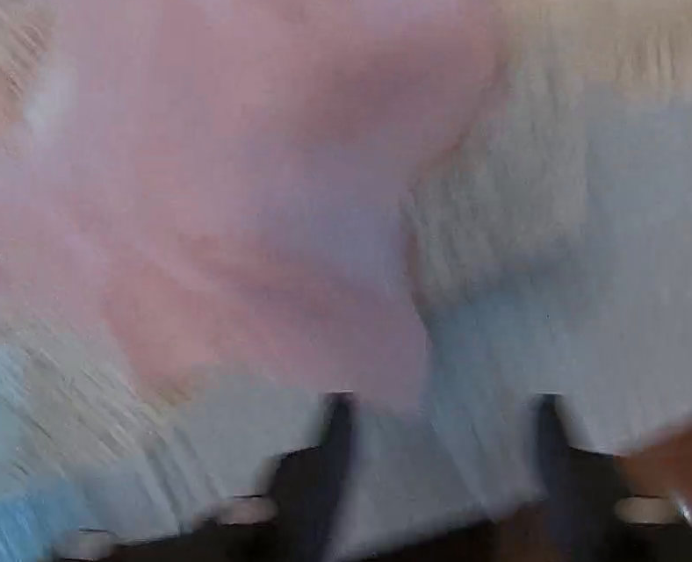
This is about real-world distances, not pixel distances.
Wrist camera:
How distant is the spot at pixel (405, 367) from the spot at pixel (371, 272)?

~0.046 m

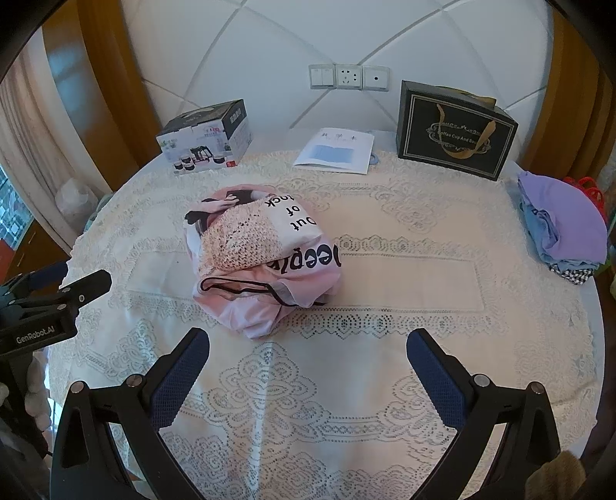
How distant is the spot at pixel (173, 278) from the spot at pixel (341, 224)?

~0.308 m

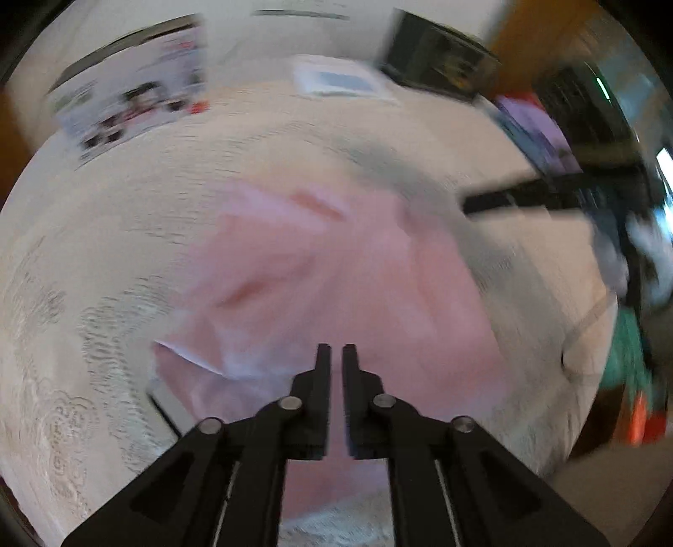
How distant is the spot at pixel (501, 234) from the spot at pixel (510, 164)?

~0.246 m

